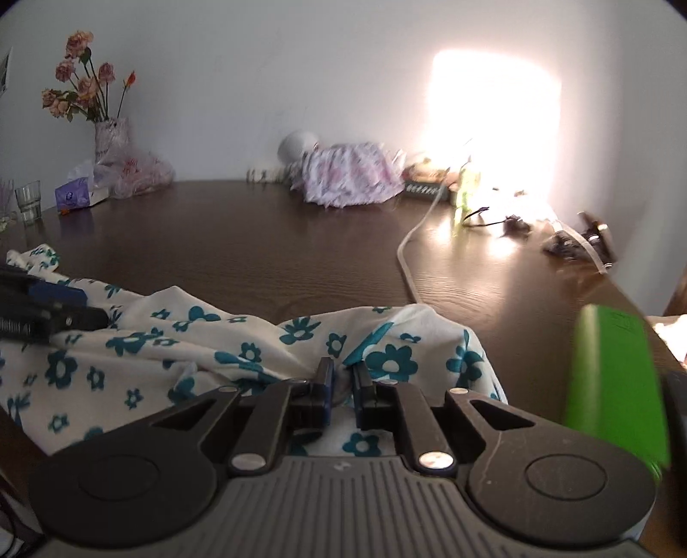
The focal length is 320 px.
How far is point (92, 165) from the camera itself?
63.0 cm

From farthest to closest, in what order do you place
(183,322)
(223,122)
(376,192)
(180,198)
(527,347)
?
1. (223,122)
2. (180,198)
3. (376,192)
4. (527,347)
5. (183,322)

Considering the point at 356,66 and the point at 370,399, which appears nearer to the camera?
the point at 370,399

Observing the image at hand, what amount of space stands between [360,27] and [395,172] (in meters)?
0.445

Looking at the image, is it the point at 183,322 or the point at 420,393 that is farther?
the point at 183,322

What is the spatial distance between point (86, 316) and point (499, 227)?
59.2 centimetres

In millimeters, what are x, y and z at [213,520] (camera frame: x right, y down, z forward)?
(-22, 37, 39)

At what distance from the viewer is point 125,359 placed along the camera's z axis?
5.62 inches

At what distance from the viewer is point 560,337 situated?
0.752ft

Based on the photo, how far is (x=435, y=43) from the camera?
1.895ft

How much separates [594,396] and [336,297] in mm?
210

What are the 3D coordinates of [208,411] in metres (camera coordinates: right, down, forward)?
(-0.036, 0.031, 0.074)

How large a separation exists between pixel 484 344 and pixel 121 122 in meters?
1.184

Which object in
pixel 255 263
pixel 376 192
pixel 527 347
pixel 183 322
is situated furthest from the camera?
pixel 376 192

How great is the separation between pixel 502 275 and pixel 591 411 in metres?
0.227

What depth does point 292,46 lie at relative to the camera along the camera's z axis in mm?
637

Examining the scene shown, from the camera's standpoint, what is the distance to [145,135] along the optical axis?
0.804 m

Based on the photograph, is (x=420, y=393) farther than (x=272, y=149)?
No

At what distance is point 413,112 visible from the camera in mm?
678

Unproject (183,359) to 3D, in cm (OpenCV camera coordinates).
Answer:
(-8.2, 3.4, 14.5)

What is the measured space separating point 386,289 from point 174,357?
0.193m

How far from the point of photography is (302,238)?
39.6 cm

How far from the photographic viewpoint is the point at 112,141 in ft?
2.481
